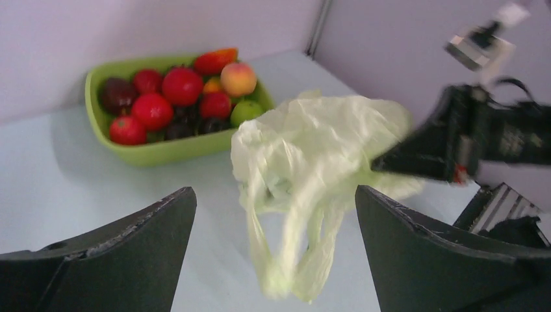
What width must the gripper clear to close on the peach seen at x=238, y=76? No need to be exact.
The peach seen at x=238, y=76 is approximately 79 mm in width.
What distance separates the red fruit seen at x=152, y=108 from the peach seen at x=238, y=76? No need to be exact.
A straight line from the red fruit seen at x=152, y=108 to the peach seen at x=238, y=76 would be 194 mm long.
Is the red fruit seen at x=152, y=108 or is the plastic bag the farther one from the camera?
From the camera's viewpoint, the farther of the red fruit seen at x=152, y=108 and the plastic bag is the red fruit.
